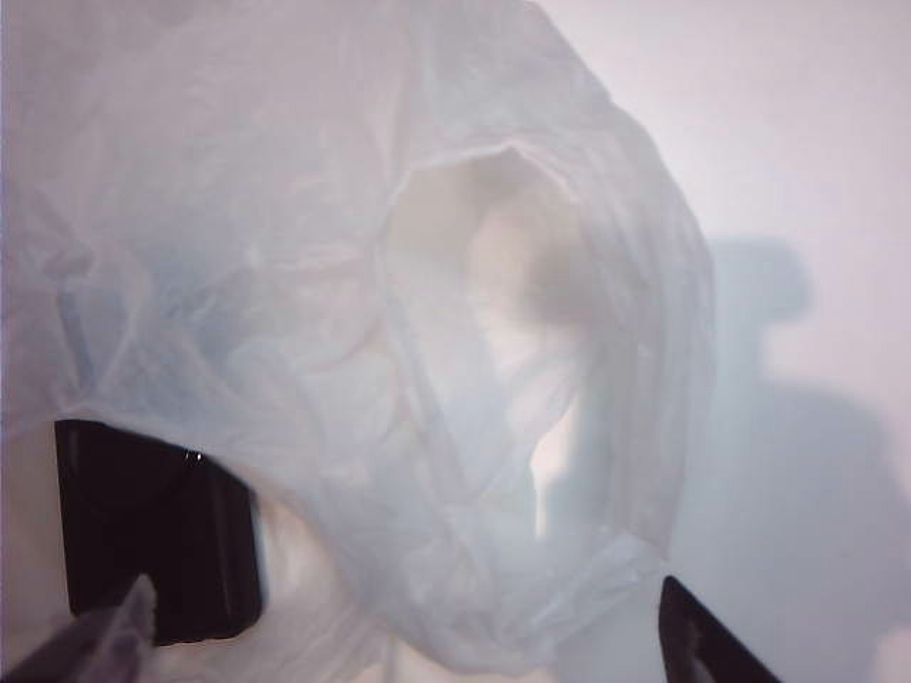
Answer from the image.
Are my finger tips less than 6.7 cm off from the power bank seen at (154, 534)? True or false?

False.

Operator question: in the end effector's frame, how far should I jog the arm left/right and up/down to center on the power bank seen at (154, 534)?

Left 9.8 cm; down 9.0 cm.

